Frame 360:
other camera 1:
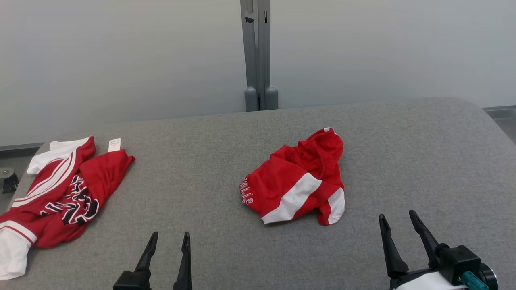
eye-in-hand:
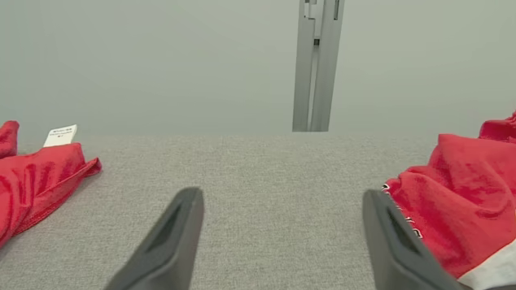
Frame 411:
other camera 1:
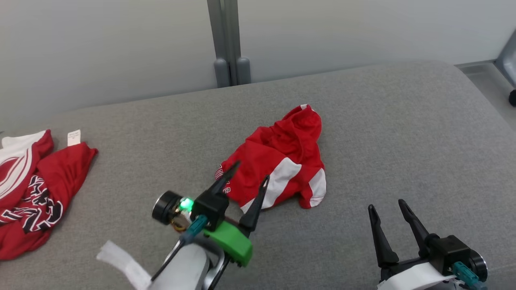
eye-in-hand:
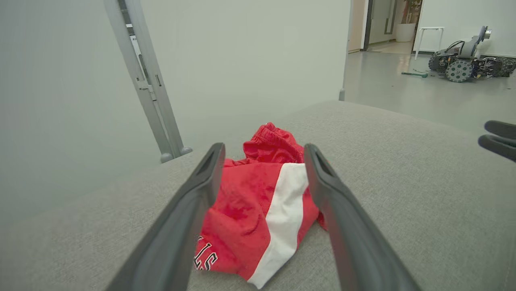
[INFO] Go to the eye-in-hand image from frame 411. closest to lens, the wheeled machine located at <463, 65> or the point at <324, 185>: The point at <324, 185>.
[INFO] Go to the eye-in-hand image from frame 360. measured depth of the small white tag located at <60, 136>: 400mm.
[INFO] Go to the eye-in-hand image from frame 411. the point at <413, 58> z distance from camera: 2847mm.
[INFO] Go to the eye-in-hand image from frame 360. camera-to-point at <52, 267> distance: 271mm.
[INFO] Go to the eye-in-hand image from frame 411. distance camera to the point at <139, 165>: 657mm.
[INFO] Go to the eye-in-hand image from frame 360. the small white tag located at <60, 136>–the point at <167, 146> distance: 107mm.
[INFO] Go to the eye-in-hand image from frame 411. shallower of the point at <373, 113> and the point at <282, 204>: The point at <282, 204>.
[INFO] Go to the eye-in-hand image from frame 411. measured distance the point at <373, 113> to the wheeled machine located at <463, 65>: 2059mm.
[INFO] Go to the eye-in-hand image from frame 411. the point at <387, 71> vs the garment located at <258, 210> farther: The point at <387, 71>.
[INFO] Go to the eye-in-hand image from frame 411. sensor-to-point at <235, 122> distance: 810mm.
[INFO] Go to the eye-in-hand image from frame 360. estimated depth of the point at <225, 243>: 293mm.
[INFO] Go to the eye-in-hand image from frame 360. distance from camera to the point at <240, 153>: 436mm.
